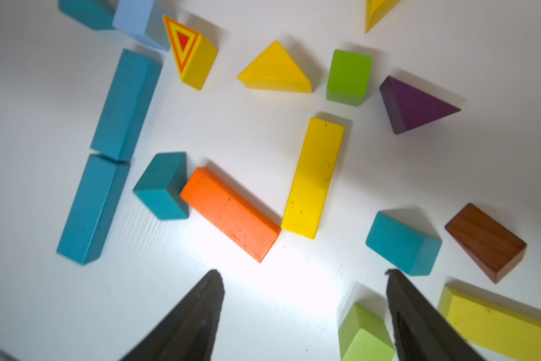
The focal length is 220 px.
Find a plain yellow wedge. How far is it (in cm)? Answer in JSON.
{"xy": [275, 70], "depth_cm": 17.8}
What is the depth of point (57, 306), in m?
0.213
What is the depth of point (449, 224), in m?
0.190
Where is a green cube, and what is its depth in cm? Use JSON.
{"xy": [348, 76], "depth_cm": 17.4}
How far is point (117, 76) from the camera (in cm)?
20.6
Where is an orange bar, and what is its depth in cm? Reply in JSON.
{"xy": [229, 212], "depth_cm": 19.5}
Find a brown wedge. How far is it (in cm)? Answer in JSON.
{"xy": [485, 242], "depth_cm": 17.3}
